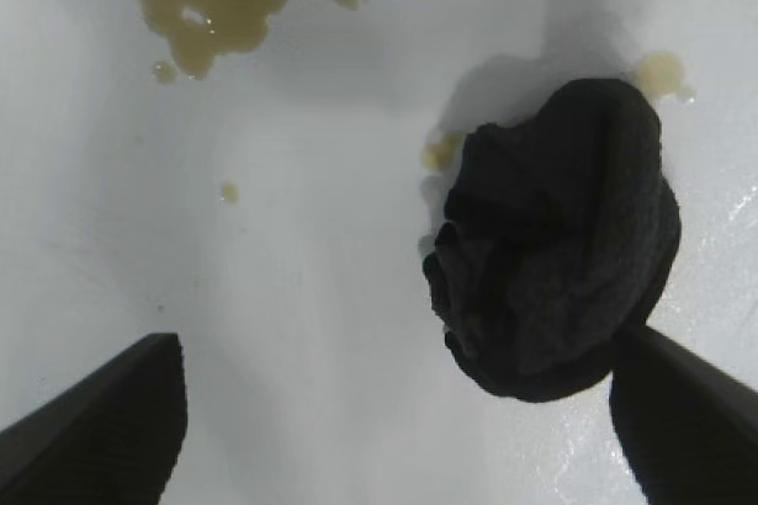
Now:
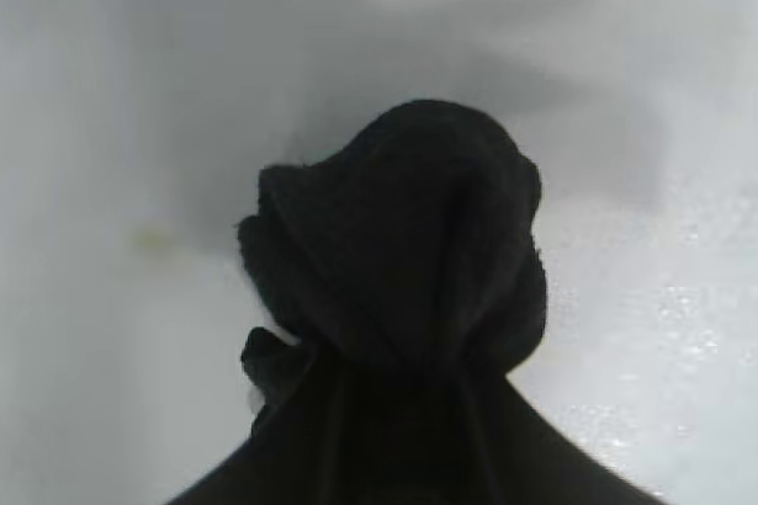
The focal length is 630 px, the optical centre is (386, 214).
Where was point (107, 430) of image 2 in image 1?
[116, 113]
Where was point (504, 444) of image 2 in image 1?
on the gripper
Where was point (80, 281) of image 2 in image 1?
out of view
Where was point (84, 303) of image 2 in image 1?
[85, 0]
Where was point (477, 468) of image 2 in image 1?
on the gripper
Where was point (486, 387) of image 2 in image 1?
on the gripper
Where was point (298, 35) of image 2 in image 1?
out of view
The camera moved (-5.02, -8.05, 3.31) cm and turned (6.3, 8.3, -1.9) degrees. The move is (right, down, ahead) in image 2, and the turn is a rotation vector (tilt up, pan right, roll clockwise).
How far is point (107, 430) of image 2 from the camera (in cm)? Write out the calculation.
Same point in image 1: (116, 113)
Lens distortion: small
Without the rotation = (116, 113) rotated by (-6.3, -8.3, 1.9) degrees = (7, 167)
Parallax in y = 167 - 430 = -263 px
Pixels from centre = 167 - 214 = -47 px
Depth = (focal length × move down - pixels from centre × move ahead) / parallax = (630 × (-8.05) - (-47) × 3.31) / (-263) = (-5071.5 - (-155.57)) / (-263) = -4915.93 / (-263) = 18.7 cm
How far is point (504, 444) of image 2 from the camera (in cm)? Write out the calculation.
Same point in image 1: it moves with the camera, so can't triangulate
Estimated depth ≈ 7.9 cm
